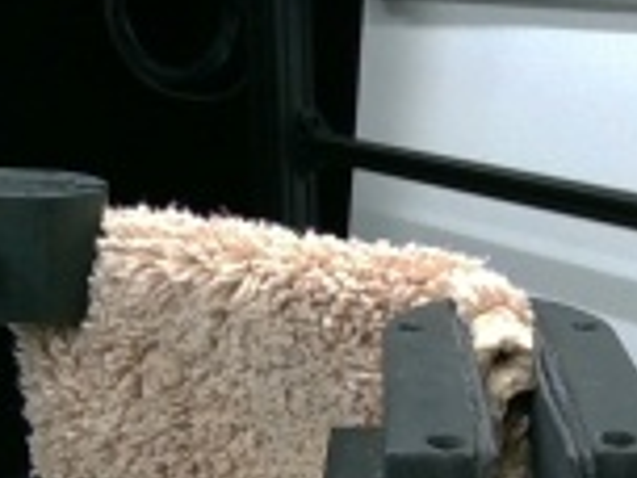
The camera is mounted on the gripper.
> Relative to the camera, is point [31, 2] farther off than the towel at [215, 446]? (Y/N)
Y.
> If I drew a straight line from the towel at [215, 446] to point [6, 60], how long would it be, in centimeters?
Estimated: 131.4 centimeters.
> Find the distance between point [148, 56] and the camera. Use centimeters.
About 150.3 centimeters.
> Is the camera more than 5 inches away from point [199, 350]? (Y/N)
Y.
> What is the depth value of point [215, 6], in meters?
Around 1.554 meters.
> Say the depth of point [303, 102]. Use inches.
It's roughly 59.6 inches from the lens.
